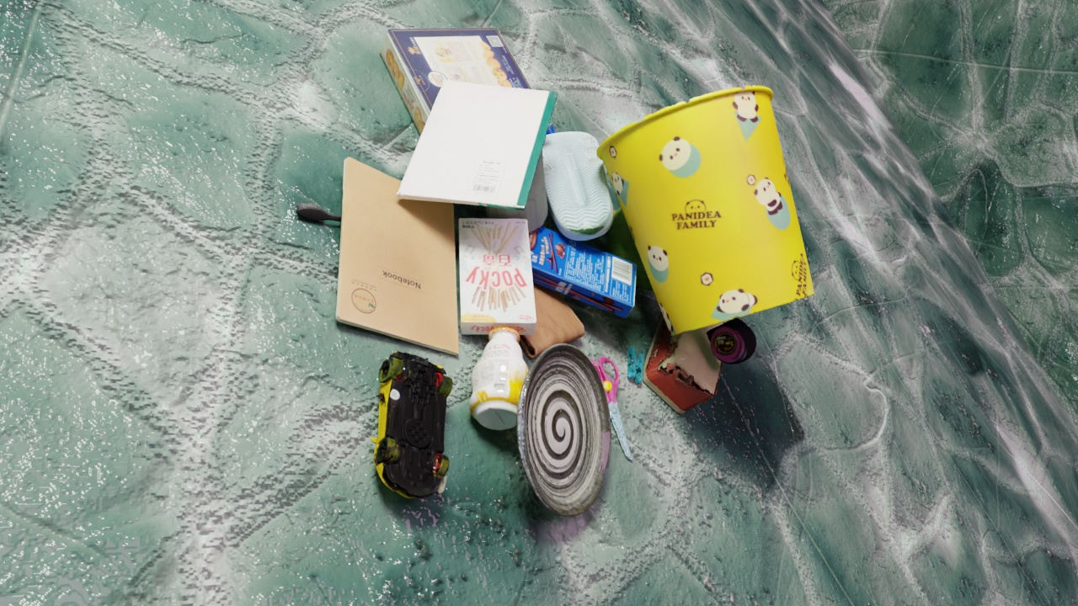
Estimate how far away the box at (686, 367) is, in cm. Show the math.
Edge pixels: (681, 333), (681, 413)
True span across the line of sight ≈ 11.1 cm
Apparent span = 413 − 333 = 80 px
Focal length ≈ 770 px
Depth = focal length × true span ÷ apparent span = 770 × 11.1 ÷ 80 = 106.8 cm
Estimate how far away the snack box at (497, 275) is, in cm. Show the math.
Edge pixels: (486, 217), (487, 334)
True span across the line of sight ≈ 13.6 cm
Apparent span = √((487 − 486)² + (334 − 217)²) = 117 px
Depth = focal length × true span ÷ apparent span = 770 × 13.6 ÷ 117 = 89.5 cm
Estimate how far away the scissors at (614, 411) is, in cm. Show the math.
Edge pixels: (602, 356), (632, 459)
True span across the line of sight ≈ 13.1 cm
Apparent span = √((632 − 602)² + (459 − 356)²) = 107 px
Depth = focal length × true span ÷ apparent span = 770 × 13.1 ÷ 107 = 94.3 cm
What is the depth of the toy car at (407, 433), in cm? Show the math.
Edge pixels: (413, 354), (407, 498)
True span across the line of sight ≈ 13.5 cm
Apparent span = √((413 − 407)² + (498 − 354)²) = 144 px
Depth = focal length × true span ÷ apparent span = 770 × 13.5 ÷ 144 = 72.2 cm
